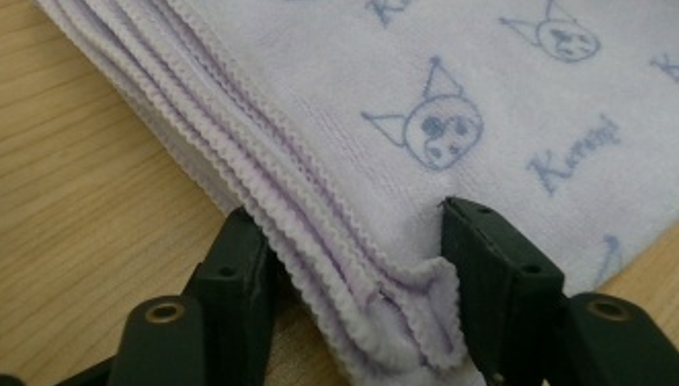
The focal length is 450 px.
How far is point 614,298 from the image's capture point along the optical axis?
7.1 cm

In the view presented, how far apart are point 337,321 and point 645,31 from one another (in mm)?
130

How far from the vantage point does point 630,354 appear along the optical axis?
2.34 inches

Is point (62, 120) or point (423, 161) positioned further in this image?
point (62, 120)

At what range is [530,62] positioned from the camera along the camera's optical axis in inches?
4.72

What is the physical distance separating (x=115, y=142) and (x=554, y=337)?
113 millimetres

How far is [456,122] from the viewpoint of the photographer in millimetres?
103

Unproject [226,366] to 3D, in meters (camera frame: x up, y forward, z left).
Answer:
(-0.028, 0.069, 0.018)

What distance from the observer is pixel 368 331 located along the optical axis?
0.264ft

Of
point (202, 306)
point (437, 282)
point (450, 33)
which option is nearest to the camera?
point (202, 306)

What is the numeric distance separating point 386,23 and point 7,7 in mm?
118

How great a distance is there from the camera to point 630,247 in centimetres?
10.5

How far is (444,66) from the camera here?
10.8 centimetres

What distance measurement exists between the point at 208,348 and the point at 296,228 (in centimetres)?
2.9

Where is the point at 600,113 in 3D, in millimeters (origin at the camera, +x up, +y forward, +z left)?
(20, 117, -66)

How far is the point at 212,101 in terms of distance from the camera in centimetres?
9.0

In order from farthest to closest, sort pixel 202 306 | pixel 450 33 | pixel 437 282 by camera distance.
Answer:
pixel 450 33 > pixel 437 282 > pixel 202 306

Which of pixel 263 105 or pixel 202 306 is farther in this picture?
pixel 263 105

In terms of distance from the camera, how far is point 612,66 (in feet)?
0.421

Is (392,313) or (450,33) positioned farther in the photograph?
(450,33)

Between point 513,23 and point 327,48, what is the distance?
0.056 metres

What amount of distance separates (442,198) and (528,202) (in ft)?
0.066

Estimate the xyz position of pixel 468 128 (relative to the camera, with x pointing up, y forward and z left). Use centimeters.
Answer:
(1.4, 10.3, -2.9)
